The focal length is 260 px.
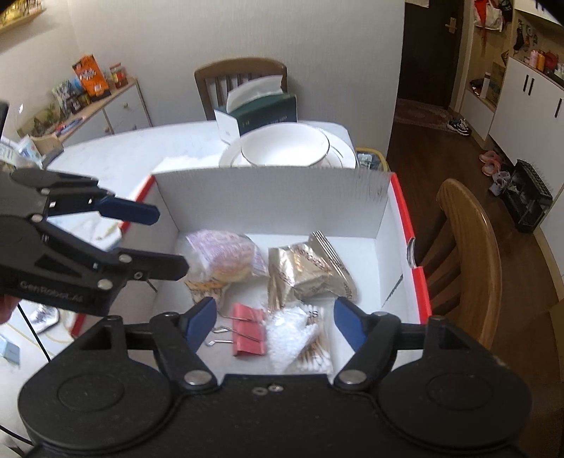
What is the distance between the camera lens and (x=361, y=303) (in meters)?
0.272

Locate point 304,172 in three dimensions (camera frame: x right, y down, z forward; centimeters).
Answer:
(2.9, -6.9, 26.2)

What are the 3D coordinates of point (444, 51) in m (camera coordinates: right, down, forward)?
(1.700, -1.917, 1.717)

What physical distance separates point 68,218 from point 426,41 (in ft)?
9.849

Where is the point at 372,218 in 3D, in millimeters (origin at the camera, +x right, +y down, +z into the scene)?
(112, -26, 295)

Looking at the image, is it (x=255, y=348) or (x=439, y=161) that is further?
(x=439, y=161)

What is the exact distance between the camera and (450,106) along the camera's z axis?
2159 millimetres

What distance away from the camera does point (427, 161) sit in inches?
64.95

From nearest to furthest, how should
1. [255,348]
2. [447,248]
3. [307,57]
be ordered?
1. [255,348]
2. [447,248]
3. [307,57]

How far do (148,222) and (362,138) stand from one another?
124.6 cm

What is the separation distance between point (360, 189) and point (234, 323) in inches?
7.48

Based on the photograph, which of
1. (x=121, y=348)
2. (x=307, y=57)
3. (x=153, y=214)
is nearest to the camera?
(x=121, y=348)

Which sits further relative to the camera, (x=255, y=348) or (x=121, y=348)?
(x=255, y=348)

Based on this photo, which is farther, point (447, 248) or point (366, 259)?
point (447, 248)

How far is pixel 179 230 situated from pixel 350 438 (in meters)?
0.355

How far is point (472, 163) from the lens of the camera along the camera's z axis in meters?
1.630

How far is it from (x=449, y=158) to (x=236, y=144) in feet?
6.484

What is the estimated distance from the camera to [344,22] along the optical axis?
765 millimetres

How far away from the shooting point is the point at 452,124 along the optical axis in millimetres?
1932

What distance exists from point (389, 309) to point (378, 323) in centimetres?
16.4

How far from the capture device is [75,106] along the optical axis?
2.844 feet

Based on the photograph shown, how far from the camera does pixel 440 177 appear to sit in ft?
5.027

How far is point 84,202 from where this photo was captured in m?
0.157
